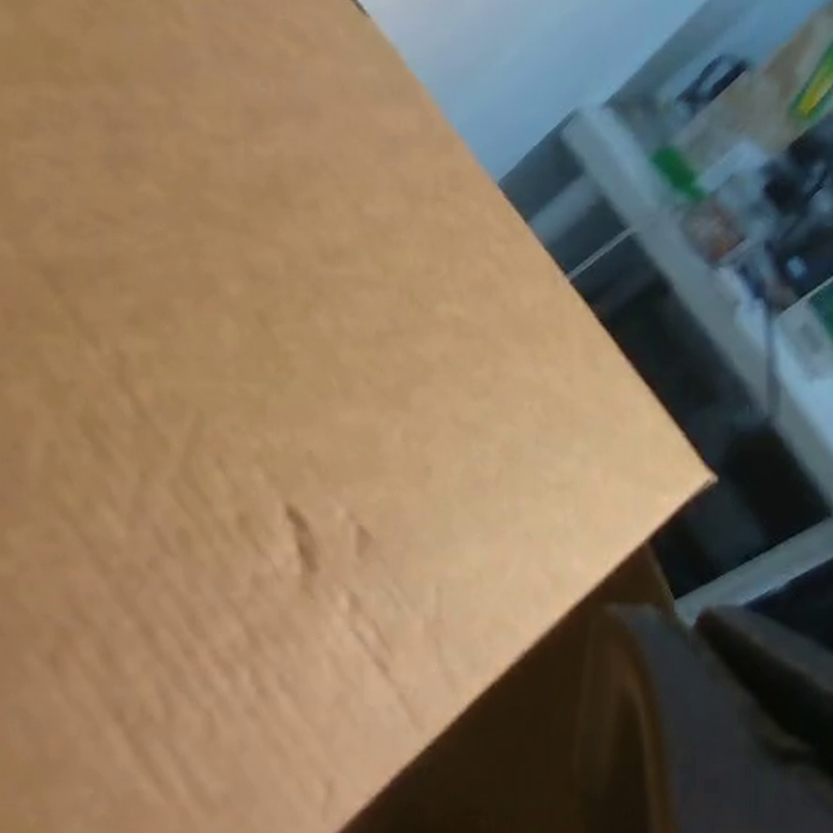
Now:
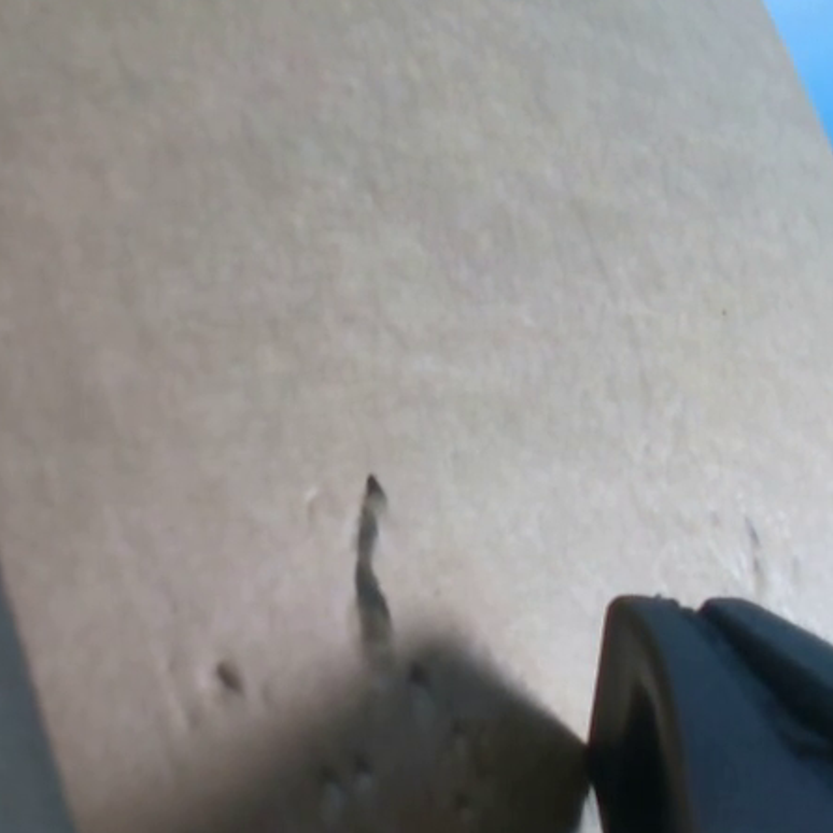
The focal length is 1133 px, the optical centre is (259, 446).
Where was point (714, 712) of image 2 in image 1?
on the gripper
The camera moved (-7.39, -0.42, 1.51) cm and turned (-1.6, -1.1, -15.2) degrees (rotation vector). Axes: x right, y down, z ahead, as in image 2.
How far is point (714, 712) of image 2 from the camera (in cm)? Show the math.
Same point in image 1: it moves with the camera, so can't triangulate
Depth ≈ 9.1 cm
